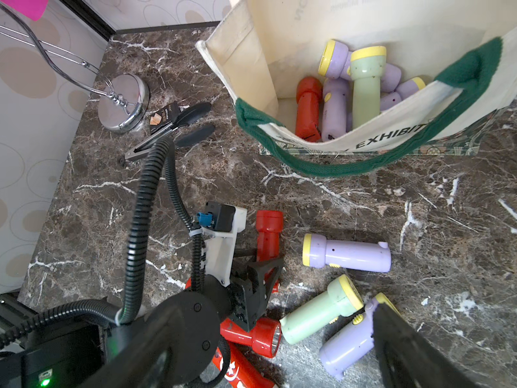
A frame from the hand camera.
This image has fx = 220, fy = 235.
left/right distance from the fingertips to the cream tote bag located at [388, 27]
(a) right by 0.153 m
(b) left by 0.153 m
a
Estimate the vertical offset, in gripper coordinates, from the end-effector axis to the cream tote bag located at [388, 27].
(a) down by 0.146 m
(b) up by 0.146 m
b
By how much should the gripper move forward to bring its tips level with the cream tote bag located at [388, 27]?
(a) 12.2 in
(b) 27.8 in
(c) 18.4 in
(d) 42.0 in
a
